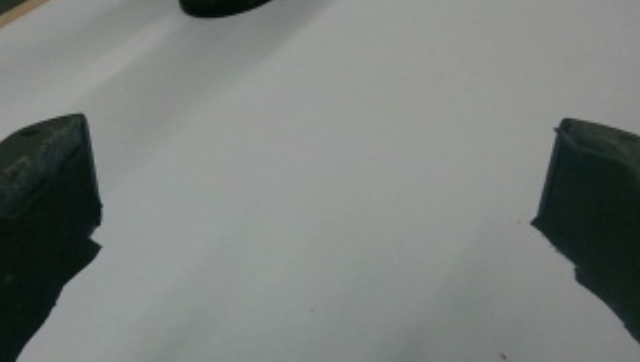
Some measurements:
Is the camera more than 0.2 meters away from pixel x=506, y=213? nope
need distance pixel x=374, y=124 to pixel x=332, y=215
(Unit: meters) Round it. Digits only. 0.05
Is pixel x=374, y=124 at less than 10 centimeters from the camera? nope
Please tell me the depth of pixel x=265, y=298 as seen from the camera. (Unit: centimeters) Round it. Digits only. 16
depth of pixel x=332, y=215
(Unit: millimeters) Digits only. 180
